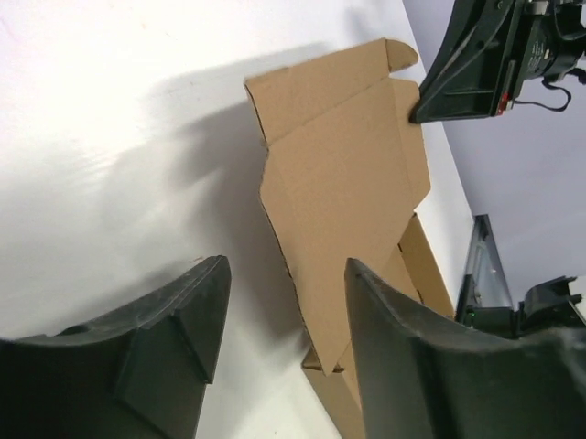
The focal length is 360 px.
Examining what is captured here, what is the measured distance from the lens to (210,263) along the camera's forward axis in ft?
0.42

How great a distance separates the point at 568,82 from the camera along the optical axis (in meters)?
0.57

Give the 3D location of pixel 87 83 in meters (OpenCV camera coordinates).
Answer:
(-0.091, -0.061, 0.154)

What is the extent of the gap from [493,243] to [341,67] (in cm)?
67.6

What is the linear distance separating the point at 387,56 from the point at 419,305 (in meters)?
0.25

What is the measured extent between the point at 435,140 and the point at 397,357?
0.58 meters

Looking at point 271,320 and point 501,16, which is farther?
point 501,16

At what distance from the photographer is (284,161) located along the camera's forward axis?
169mm

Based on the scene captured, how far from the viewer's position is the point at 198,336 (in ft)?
0.36

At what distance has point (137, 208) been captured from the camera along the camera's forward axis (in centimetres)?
16.3

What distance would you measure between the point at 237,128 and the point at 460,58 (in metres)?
0.22

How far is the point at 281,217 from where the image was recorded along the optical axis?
16.5 centimetres

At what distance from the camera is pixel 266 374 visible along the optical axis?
20.7 centimetres

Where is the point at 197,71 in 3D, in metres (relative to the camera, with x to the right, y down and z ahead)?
(-0.058, -0.087, 0.206)

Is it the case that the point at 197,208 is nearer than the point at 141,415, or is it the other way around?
the point at 141,415

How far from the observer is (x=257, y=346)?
0.20m

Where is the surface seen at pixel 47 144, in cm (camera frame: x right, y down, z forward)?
(-9.7, -3.0, 13.8)

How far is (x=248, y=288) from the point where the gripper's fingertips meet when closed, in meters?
0.07

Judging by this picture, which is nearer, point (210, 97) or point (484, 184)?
point (210, 97)

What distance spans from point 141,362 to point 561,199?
2.574 feet

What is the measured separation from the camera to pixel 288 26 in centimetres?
29.3

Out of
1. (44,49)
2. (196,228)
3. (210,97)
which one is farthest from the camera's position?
(210,97)

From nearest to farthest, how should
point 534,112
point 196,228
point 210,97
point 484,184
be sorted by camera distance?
1. point 196,228
2. point 210,97
3. point 534,112
4. point 484,184

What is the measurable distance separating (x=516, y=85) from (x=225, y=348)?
332 millimetres

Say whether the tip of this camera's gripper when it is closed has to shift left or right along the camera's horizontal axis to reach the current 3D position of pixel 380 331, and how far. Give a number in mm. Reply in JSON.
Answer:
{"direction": "right", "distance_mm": 25}

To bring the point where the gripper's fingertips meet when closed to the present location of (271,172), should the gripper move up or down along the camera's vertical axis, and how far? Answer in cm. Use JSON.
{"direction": "up", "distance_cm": 3.9}

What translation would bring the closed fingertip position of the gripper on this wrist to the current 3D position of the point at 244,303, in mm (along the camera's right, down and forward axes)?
(-25, 29, 54)
